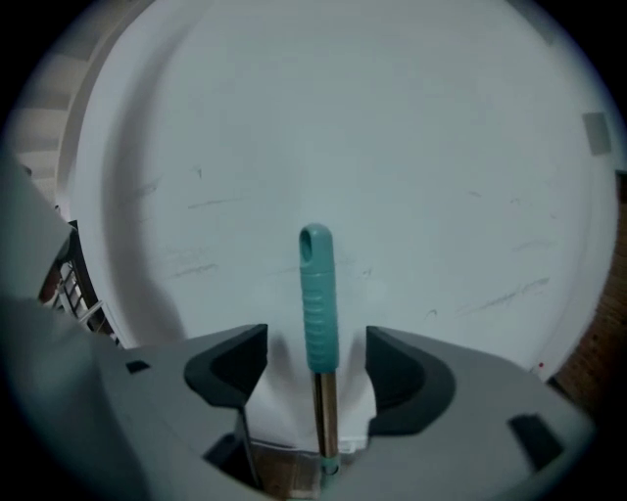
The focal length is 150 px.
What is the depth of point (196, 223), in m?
0.121
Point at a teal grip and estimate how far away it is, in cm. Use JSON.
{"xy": [316, 259], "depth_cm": 8.8}
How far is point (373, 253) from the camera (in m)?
0.114
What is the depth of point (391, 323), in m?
0.128
